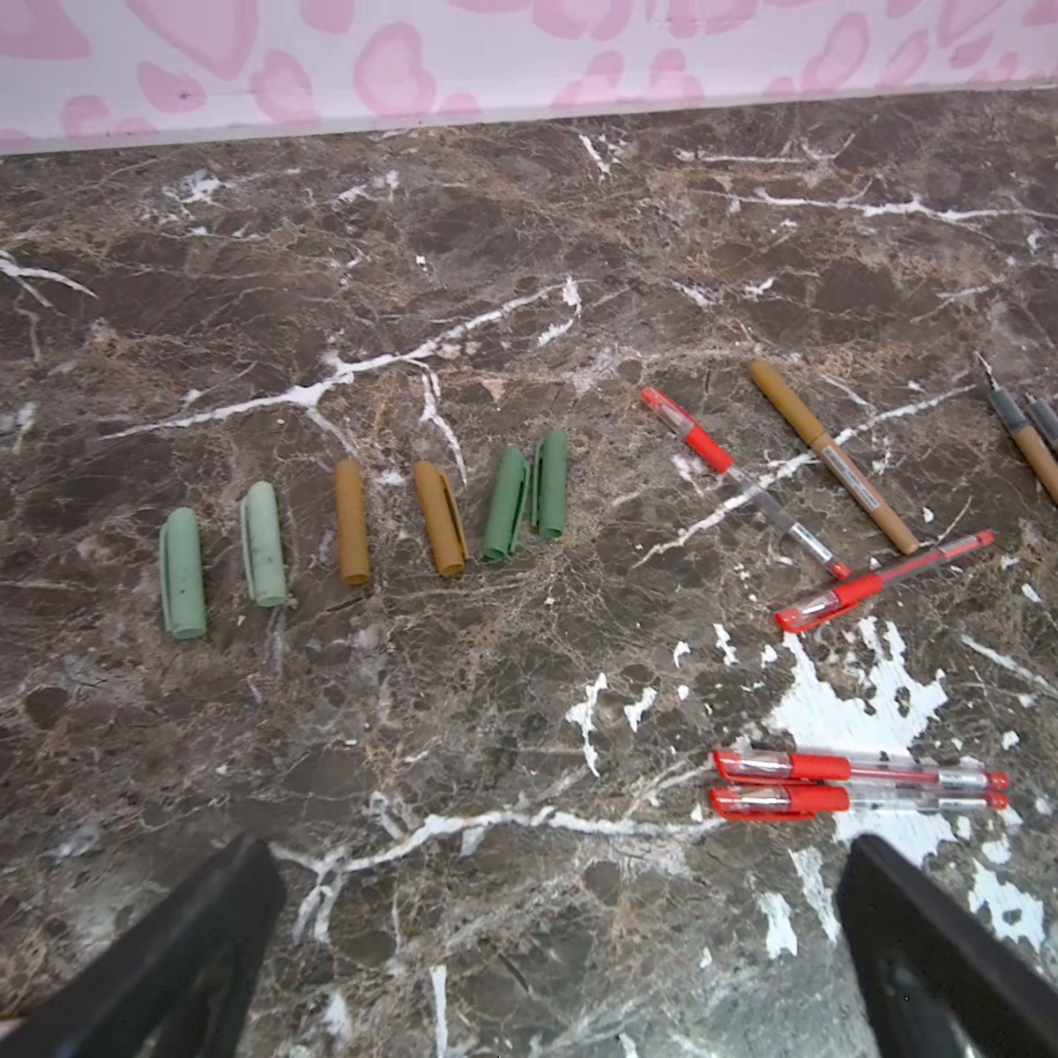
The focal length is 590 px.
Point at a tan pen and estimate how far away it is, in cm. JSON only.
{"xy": [771, 383], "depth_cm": 36.3}
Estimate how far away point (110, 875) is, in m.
0.23
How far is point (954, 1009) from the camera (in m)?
0.07
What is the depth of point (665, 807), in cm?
27.2
